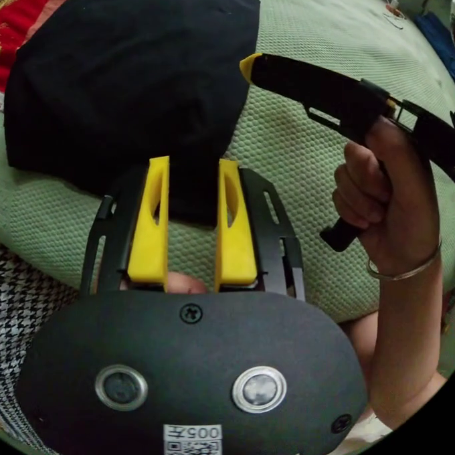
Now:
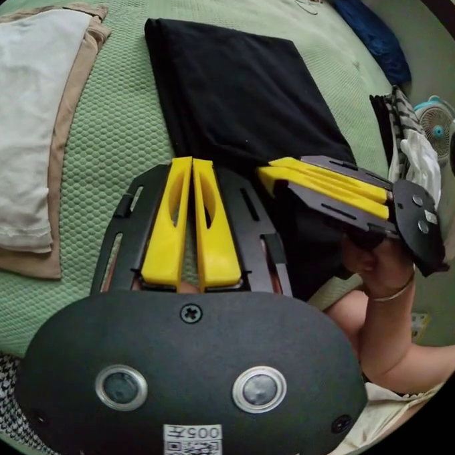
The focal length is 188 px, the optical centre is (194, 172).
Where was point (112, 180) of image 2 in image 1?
[259, 115]
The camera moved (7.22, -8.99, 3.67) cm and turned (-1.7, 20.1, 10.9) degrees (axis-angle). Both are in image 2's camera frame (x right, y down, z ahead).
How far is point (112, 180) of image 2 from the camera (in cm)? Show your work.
Match in image 1: (259, 115)
Lens distortion: too large to triangulate
Estimated depth ≈ 18.7 cm
